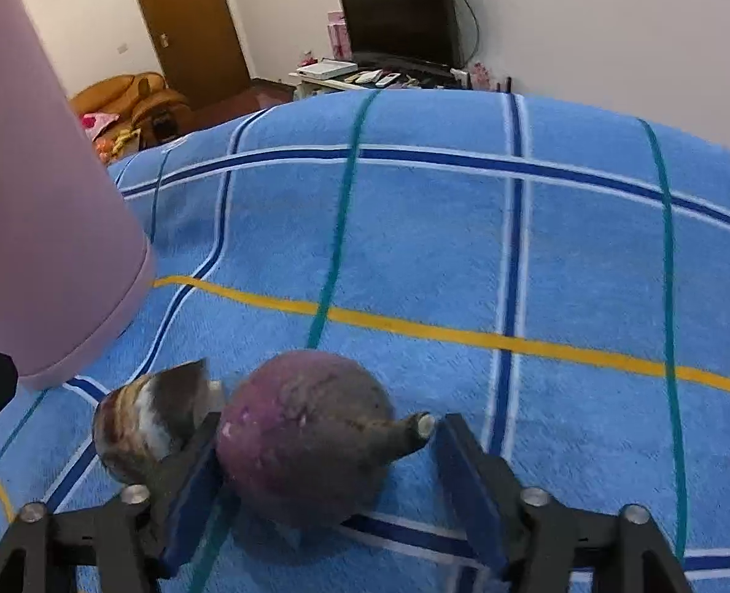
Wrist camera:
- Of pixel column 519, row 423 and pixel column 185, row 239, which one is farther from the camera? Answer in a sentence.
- Out of pixel column 185, row 239 and pixel column 519, row 423, the one further from the camera is pixel column 185, row 239.
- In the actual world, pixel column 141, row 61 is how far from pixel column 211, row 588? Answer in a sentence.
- The actual distance between pixel column 141, row 61 and pixel column 211, row 588 is close to 438.9cm.
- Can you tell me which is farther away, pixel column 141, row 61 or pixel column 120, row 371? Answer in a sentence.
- Of pixel column 141, row 61 and pixel column 120, row 371, the one with the larger depth is pixel column 141, row 61.
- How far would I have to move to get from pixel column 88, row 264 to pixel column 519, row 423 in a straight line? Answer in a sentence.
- The estimated distance from pixel column 519, row 423 to pixel column 88, row 264 is 20.7cm.
